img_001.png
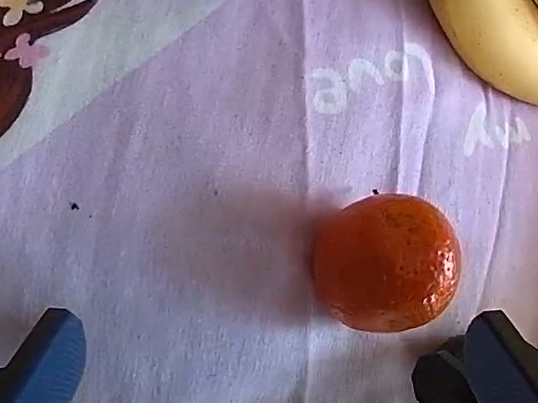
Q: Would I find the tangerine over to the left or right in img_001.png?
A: right
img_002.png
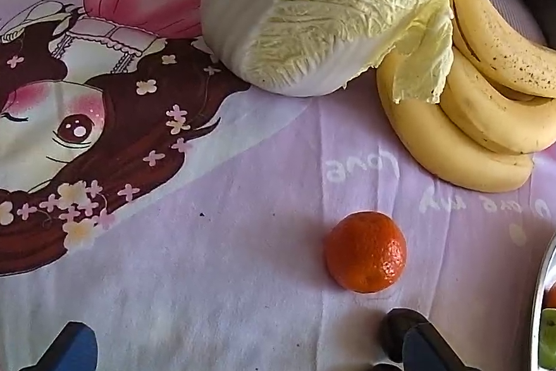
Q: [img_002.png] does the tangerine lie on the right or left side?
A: right
